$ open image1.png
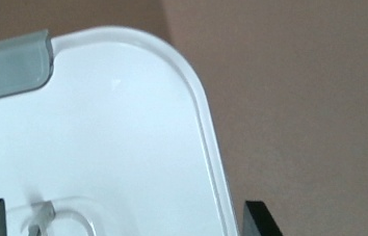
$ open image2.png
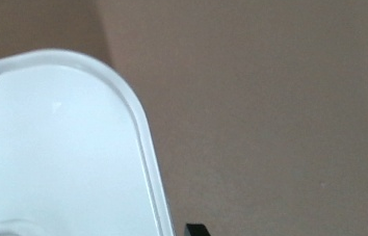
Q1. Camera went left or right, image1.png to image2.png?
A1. right

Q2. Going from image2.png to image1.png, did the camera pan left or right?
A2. left

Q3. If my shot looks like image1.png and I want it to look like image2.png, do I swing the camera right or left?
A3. right

